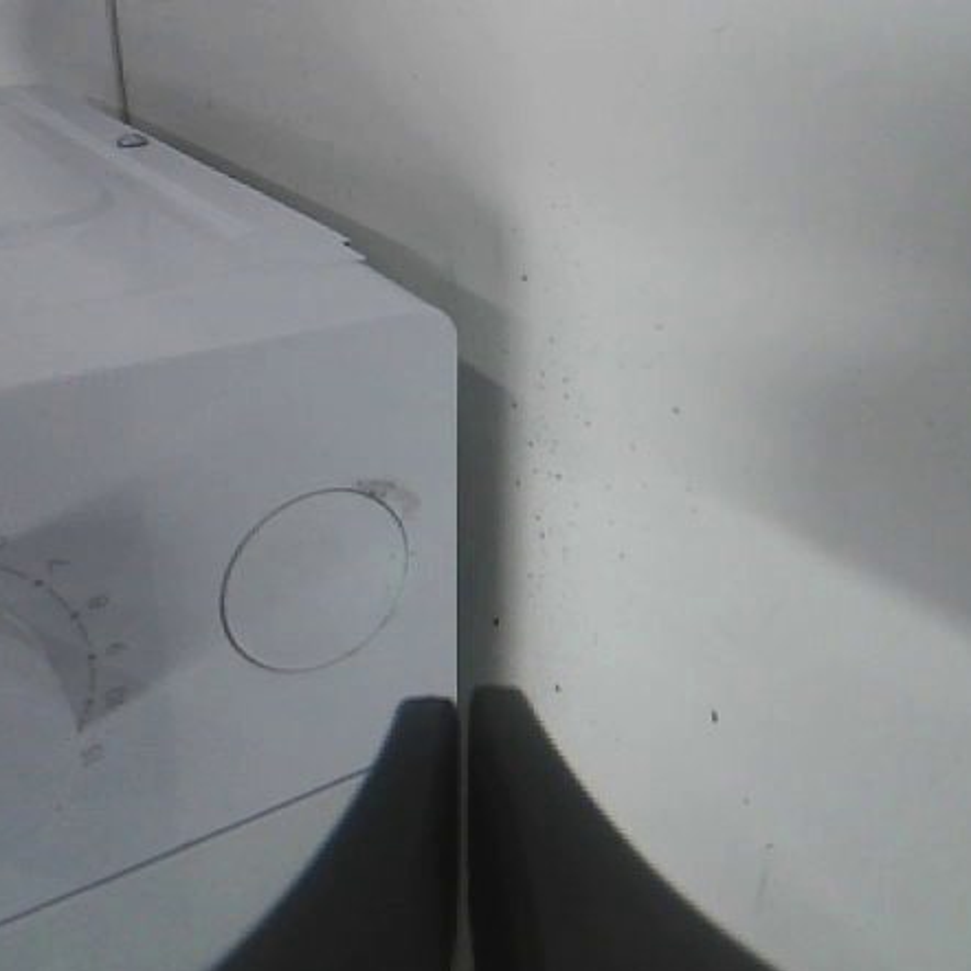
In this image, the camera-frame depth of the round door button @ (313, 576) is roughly 18.3 cm.
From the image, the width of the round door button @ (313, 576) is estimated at 3.5 cm.
